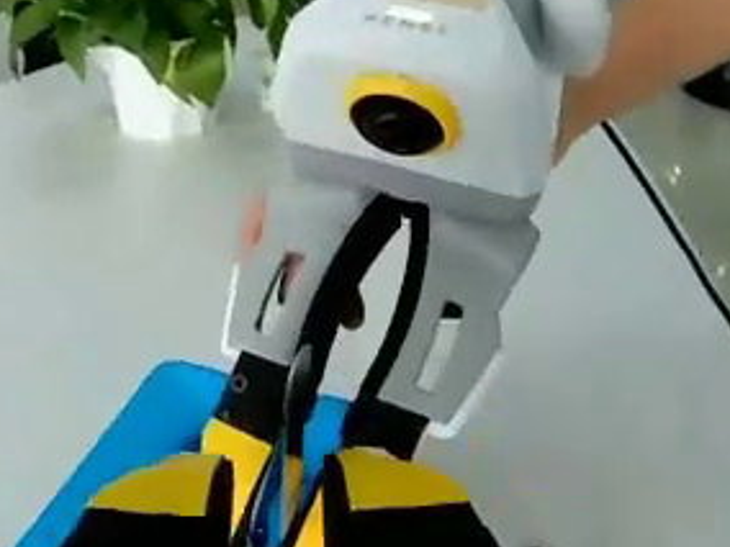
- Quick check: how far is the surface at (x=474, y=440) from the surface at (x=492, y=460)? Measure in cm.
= 1.6
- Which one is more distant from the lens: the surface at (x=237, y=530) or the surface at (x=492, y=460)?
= surface at (x=492, y=460)
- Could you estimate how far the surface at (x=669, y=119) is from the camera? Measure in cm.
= 383.9
